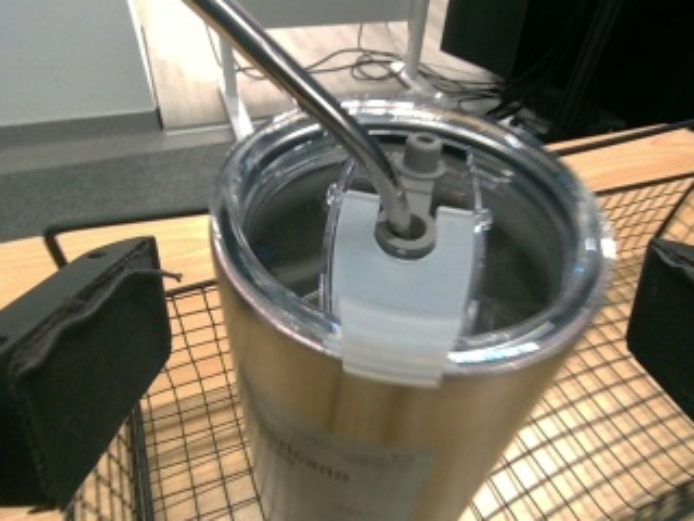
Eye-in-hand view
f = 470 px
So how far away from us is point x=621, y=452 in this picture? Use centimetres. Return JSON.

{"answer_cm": 24.1}

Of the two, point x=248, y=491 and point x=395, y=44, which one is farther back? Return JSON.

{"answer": "point x=395, y=44"}

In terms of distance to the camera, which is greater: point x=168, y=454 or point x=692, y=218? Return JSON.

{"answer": "point x=692, y=218"}

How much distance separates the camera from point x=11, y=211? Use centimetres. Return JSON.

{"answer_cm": 124.5}

